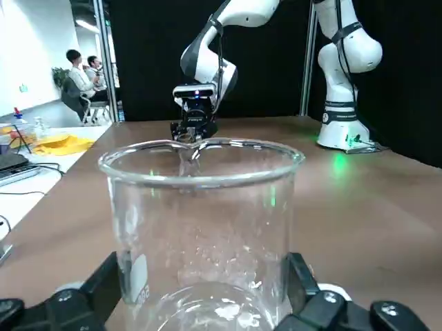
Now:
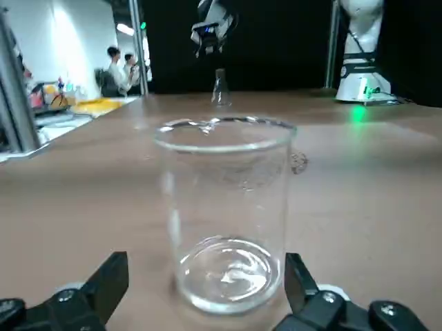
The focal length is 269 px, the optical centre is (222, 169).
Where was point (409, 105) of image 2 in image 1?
[388, 153]
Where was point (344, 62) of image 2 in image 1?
[326, 109]
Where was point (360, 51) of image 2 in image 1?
[341, 100]
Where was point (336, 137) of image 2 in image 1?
[334, 225]
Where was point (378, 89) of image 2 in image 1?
[358, 136]
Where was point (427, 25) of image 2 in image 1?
[403, 81]
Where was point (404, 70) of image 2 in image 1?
[381, 118]
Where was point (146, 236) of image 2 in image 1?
out of view
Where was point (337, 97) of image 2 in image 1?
[319, 142]
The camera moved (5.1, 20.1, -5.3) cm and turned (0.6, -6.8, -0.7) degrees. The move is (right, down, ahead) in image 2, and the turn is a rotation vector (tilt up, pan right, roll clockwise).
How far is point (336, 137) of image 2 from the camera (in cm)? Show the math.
In image 1: (334, 225)
Lens distortion: small
Without the rotation = (334, 225) rotated by (-0.6, 6.8, 0.7) degrees = (373, 233)
Disparity in y = 233 - 137 = 96 px
Pixels from centre = 233 - 169 = 64 px
Depth = (focal length * move down - pixels from centre * move ahead) / disparity = (269 * 20.1 - 64 * (-5.3)) / 96 = (5406.9 - (-339.2)) / 96 = 5746.1 / 96 = 59.9 cm
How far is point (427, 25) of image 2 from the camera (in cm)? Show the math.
In image 1: (403, 81)
Lens distortion: small
Without the rotation = (403, 81) rotated by (-0.6, 6.8, 0.7) degrees = (454, 79)
Disparity in y = 79 - 25 = 54 px
Pixels from centre = 79 - 169 = -90 px
Depth = (focal length * move down - pixels from centre * move ahead) / disparity = (269 * 20.1 - (-90) * (-5.3)) / 54 = (5406.9 - 477) / 54 = 4929.9 / 54 = 91.3 cm
